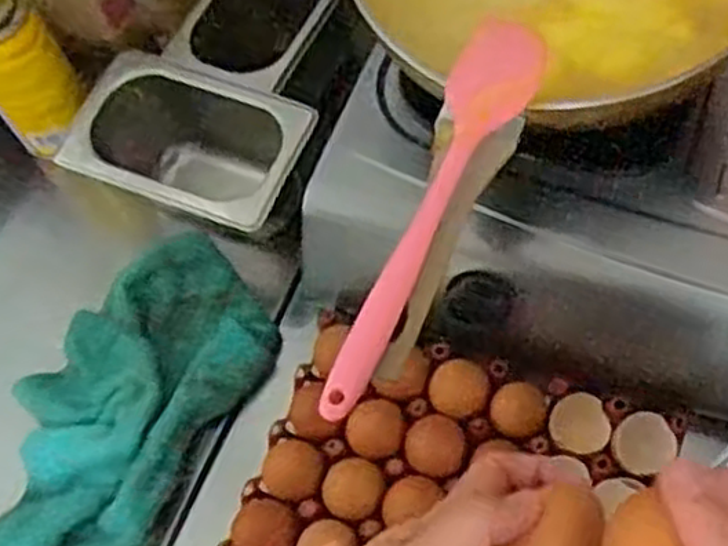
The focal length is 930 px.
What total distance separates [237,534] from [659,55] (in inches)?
16.87

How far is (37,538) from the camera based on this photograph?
0.69 meters

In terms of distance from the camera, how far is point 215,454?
2.382 feet

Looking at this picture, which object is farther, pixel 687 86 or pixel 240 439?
pixel 240 439

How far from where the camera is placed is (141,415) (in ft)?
2.38

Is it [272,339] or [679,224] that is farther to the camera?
[272,339]

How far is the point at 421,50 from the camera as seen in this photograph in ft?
2.29

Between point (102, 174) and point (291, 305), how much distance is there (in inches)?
6.62

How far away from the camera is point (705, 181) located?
64.0 centimetres

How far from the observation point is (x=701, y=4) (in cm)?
62.1

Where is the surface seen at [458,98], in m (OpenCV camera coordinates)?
(0.057, -0.101, 0.546)

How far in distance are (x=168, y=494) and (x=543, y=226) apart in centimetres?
33.7

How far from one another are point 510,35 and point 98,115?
0.36 meters

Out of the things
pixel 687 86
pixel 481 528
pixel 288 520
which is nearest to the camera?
pixel 481 528

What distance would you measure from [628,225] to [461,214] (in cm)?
19.5

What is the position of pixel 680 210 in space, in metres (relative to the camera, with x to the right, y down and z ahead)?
(0.233, -0.047, 0.655)

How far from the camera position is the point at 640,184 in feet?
2.16

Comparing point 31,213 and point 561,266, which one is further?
point 31,213

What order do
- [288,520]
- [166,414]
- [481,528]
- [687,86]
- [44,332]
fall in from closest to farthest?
[481,528] → [687,86] → [288,520] → [166,414] → [44,332]

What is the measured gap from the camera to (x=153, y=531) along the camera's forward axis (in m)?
0.70

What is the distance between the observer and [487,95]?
547 mm

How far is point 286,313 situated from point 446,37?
0.25m

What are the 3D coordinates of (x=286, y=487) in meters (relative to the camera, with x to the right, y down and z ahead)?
(-0.050, 0.147, 0.644)
